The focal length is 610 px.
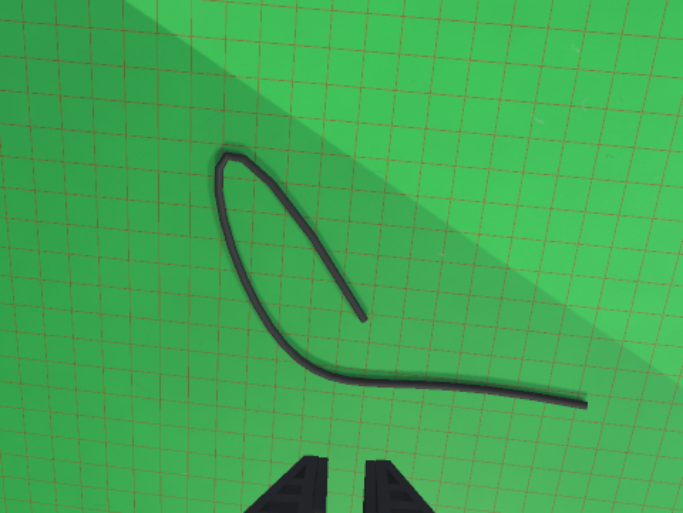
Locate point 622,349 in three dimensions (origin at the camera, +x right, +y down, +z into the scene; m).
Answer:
(0.115, 0.038, 0.250)

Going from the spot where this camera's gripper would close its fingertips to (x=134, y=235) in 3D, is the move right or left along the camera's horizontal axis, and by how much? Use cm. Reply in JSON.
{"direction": "left", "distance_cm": 8.6}

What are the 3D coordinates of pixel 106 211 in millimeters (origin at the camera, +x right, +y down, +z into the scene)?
(-96, -18, 248)

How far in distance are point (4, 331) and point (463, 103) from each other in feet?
0.710

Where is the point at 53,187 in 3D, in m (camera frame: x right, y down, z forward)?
(-0.116, -0.028, 0.247)

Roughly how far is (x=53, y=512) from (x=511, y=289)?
0.789 ft

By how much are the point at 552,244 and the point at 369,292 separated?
75 millimetres

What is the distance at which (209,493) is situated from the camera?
11.24 inches

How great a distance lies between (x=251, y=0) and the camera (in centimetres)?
22.1

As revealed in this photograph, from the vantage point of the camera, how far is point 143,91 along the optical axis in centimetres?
23.3

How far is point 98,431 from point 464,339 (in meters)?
0.170

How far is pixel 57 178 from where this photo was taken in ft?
0.806

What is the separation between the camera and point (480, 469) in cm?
27.1

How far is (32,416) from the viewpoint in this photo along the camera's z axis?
0.919 ft

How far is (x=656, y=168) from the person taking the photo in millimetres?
228

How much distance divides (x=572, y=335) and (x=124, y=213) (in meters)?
0.189

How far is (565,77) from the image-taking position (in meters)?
0.221

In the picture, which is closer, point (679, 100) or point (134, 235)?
point (679, 100)

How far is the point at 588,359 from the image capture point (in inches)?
9.92

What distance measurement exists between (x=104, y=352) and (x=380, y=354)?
4.75 inches

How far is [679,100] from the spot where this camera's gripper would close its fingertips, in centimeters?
18.3
